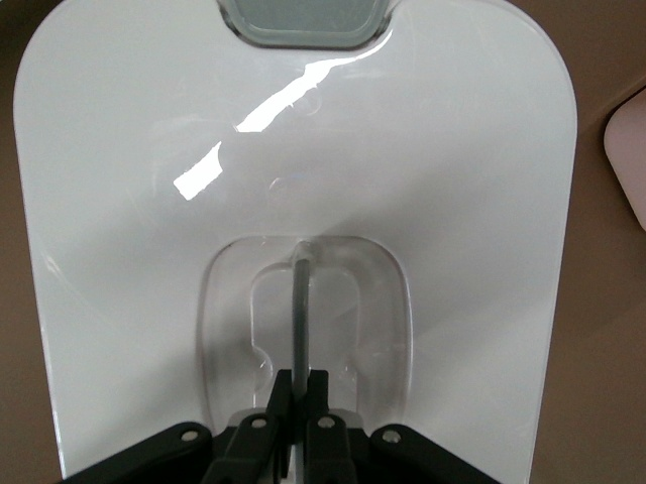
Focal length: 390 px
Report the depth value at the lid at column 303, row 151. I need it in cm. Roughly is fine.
17

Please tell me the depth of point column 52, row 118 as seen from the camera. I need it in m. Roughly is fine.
0.15

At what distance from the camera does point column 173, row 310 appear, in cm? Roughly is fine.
18

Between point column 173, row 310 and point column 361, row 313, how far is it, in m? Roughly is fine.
0.09

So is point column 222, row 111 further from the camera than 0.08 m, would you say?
Yes.

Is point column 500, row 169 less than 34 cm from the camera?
Yes.

